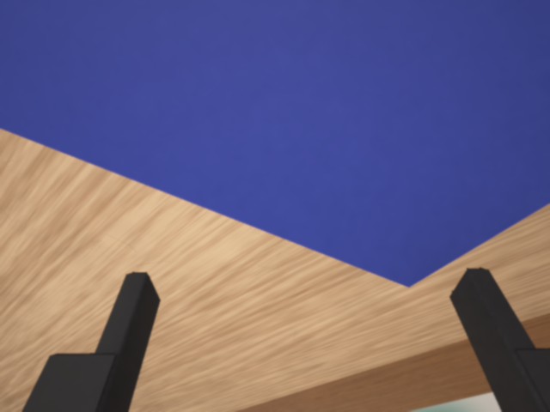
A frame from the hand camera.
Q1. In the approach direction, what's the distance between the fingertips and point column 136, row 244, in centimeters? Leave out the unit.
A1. 7.7

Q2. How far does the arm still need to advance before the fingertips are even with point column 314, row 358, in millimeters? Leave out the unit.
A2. 89

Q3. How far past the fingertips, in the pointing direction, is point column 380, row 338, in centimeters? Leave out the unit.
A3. 8.9

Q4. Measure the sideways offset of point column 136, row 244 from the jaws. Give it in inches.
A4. 4.1 to the left

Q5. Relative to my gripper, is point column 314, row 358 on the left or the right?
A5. right

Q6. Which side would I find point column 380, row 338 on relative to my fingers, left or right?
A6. right

